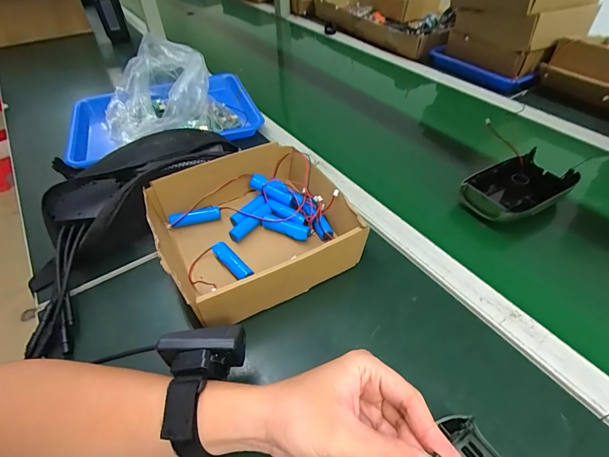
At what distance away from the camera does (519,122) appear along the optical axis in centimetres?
87.3

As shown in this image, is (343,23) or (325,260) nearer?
(325,260)

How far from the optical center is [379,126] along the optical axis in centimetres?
112.1

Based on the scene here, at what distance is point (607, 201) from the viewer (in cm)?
60.5

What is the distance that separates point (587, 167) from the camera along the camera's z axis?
27.17 inches

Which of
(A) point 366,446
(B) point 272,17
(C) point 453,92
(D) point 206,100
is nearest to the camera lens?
(A) point 366,446

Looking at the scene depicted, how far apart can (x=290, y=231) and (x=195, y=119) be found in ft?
1.030

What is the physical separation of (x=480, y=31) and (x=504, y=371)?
81.4 centimetres

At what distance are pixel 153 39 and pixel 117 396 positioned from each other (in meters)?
0.626

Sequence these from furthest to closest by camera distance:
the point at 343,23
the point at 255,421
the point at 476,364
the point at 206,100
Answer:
the point at 343,23
the point at 206,100
the point at 476,364
the point at 255,421

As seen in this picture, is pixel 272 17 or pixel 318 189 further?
pixel 272 17

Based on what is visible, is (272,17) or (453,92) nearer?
(453,92)

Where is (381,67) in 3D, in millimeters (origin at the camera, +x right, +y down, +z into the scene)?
(218, -459, 992)

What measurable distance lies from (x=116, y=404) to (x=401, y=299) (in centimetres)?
28.9

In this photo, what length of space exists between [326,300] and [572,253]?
0.646 m

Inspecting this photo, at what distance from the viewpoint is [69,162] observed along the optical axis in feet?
1.812

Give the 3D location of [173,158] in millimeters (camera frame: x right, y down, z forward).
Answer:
(-179, -97, 476)

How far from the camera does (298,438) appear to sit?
0.221 meters

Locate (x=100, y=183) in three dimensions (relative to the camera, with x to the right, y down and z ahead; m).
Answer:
(-0.282, -0.063, 0.479)

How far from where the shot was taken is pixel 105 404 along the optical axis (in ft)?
0.830

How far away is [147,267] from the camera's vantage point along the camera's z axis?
1.436 ft

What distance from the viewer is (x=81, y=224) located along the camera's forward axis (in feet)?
1.412

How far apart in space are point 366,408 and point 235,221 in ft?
0.959
